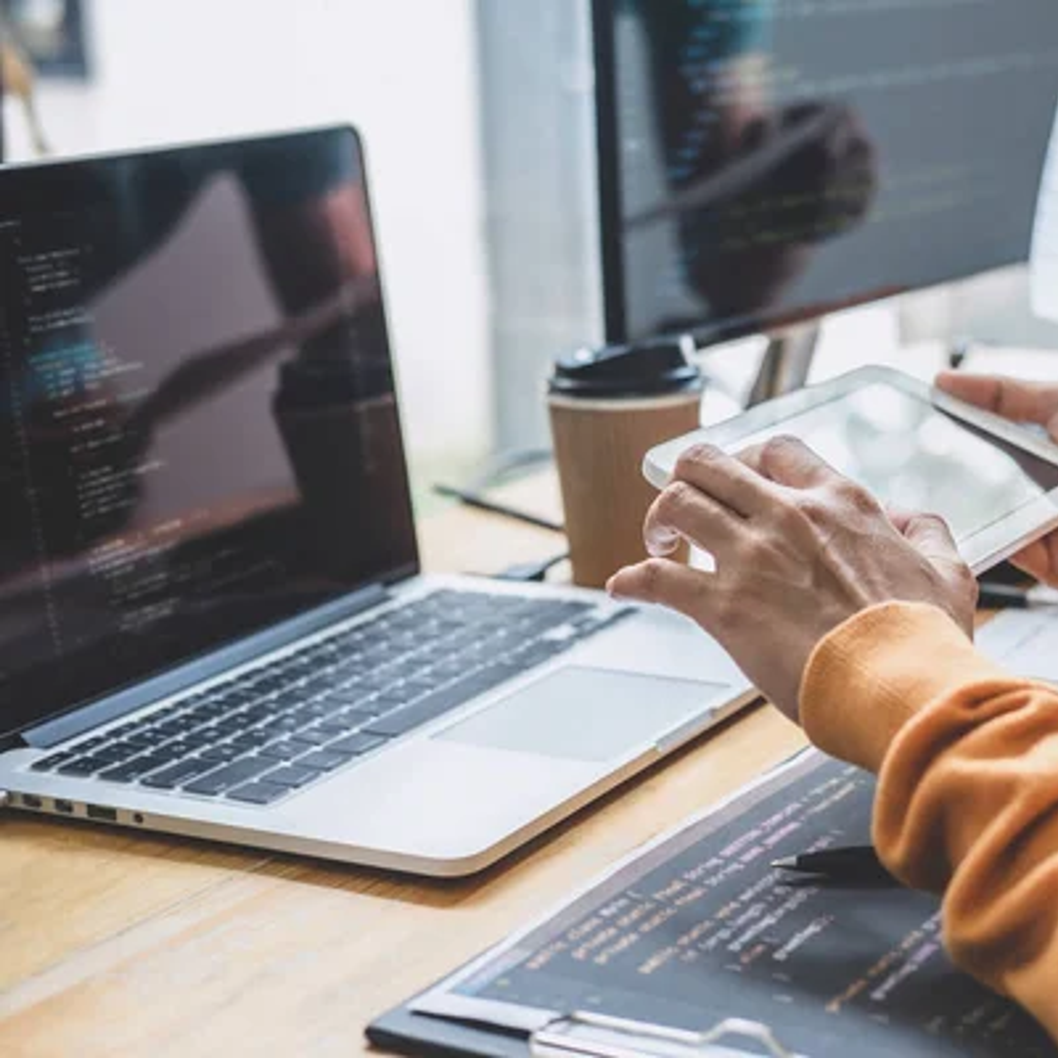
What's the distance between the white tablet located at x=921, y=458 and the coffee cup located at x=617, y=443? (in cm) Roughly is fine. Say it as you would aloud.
Nineteen centimetres
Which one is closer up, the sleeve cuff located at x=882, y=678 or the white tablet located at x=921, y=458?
The sleeve cuff
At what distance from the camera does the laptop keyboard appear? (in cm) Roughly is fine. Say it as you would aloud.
One hundred seventeen centimetres
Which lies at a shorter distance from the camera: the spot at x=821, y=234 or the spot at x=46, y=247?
The spot at x=46, y=247
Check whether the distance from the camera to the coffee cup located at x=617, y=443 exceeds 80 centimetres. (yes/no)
Yes
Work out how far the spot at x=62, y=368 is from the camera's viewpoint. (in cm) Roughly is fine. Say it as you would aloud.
One hundred fifteen centimetres
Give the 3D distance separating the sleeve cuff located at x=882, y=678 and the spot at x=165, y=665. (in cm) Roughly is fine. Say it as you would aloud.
Thirty-six centimetres
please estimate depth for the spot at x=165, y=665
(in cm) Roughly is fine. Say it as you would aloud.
One hundred nineteen centimetres
